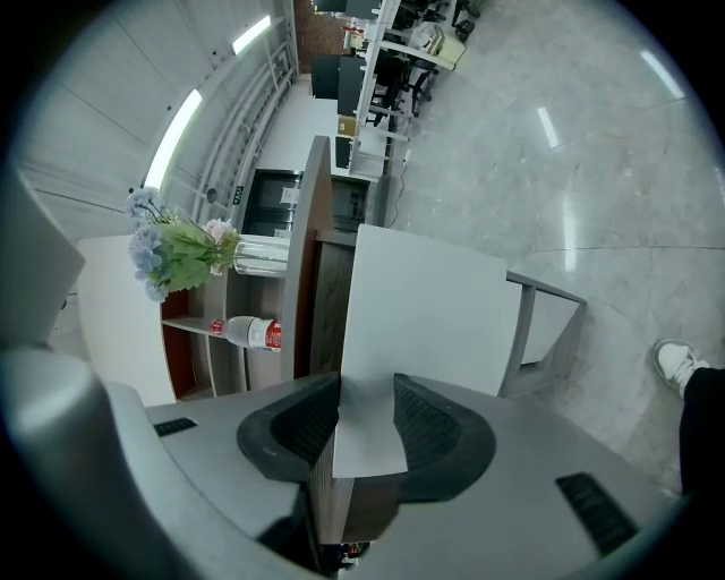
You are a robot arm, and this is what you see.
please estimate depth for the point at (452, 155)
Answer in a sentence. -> In camera coordinates, the point at (452, 155) has a depth of 1062 mm.
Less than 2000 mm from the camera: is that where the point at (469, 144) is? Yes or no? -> yes
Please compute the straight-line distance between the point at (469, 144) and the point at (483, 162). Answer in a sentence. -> The distance of the point at (469, 144) from the point at (483, 162) is about 261 mm.
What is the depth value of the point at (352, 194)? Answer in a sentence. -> Along the camera's viewing axis, the point at (352, 194) is 3394 mm out.
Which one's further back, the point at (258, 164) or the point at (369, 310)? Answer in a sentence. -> In terms of distance to the camera, between the point at (258, 164) and the point at (369, 310) the larger belongs to the point at (258, 164).
